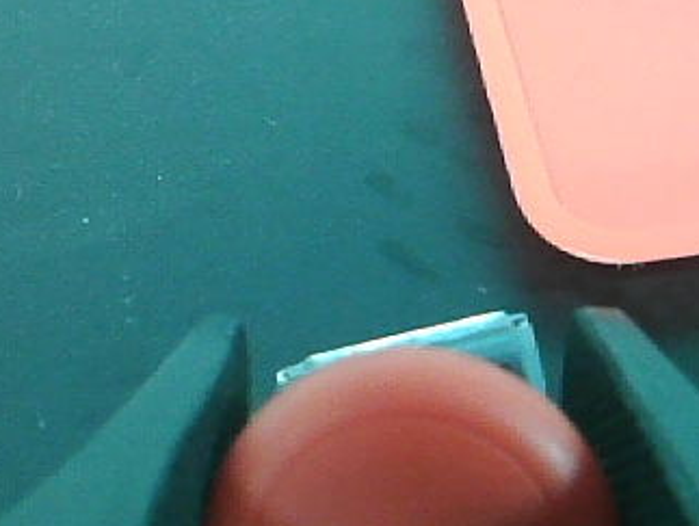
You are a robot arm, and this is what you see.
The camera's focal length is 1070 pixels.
* **pixel column 628, row 96 distance to camera:** 45.7cm
* **dist pixel column 585, row 319 to pixel column 624, row 29:** 39.6cm
* **d(pixel column 503, row 59, pixel column 221, row 258):** 14.0cm
* **pixel column 624, row 29 or pixel column 310, row 334 in front:** pixel column 310, row 334
* **measured distance pixel column 310, row 334 to pixel column 628, row 96:** 17.5cm
* **lens-to-pixel column 585, row 319 distance:** 11.4cm
